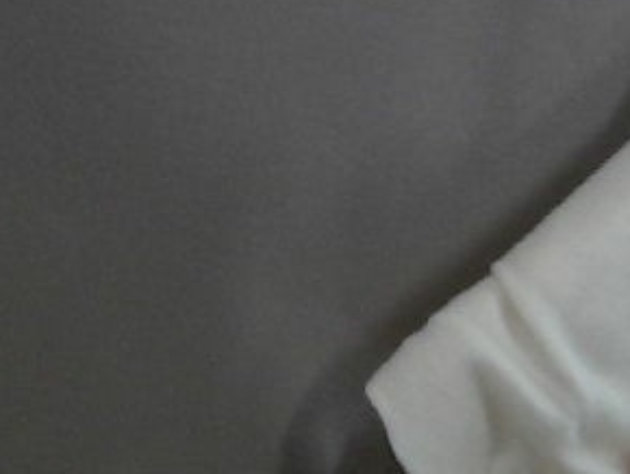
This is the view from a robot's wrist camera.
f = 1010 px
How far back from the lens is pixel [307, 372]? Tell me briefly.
The z-distance from the camera to pixel [307, 372] is 158mm.
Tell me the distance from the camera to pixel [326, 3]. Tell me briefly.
The z-distance from the camera to pixel [326, 3] is 151mm.
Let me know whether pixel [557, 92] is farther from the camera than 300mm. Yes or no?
no
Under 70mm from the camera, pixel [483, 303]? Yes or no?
no
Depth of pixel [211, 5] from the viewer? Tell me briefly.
The image puts pixel [211, 5] at a depth of 147mm.
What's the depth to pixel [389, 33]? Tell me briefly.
Pixel [389, 33] is at a depth of 153mm.
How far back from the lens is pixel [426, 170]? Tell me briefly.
The distance between the lens and pixel [426, 170] is 157mm.
